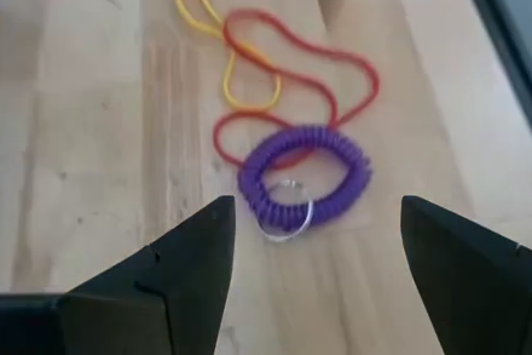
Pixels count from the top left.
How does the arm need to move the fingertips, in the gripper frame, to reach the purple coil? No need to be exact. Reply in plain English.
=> The arm brings its fingertips to the purple coil by translating the gripper 11 mm to the left, 25 mm down and 39 mm forward.
